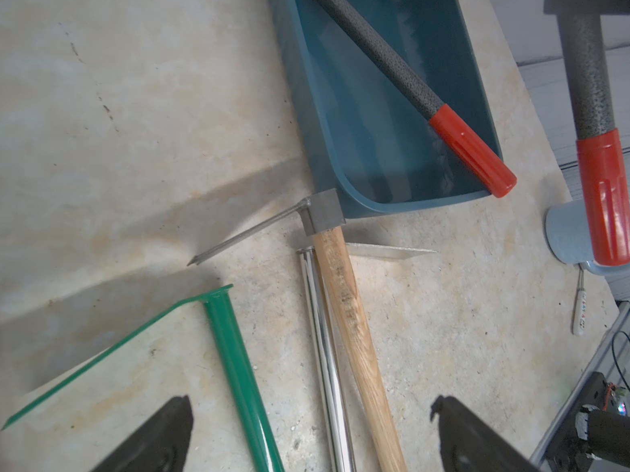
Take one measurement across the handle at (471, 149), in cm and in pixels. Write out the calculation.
True size ≈ 10.7 cm
Endpoints: (437, 111), (509, 191)
Size in pixels = √((509 - 437)² + (191 - 111)²) = 108 px
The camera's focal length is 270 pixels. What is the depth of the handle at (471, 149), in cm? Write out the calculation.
Distance = focal length · true size / size in pixels = 270 · 10.7 / 108 = 26.8 cm
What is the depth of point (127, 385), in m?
0.202
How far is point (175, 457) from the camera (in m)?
0.083
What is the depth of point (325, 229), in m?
0.224
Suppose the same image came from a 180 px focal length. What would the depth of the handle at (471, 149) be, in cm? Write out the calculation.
Distance = focal length · true size / size in pixels = 180 · 10.7 / 108 = 17.8 cm
